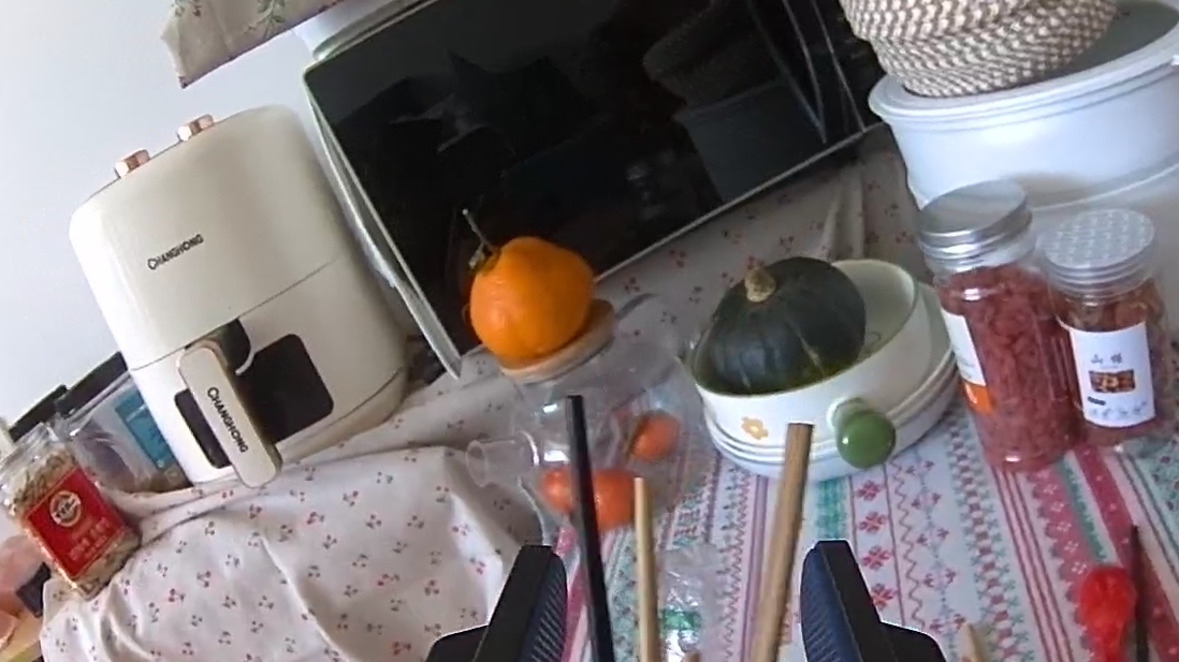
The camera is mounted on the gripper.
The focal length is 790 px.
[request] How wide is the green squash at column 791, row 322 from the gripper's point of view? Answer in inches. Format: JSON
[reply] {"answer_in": 4}
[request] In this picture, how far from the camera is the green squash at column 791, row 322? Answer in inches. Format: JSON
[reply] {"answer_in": 18}
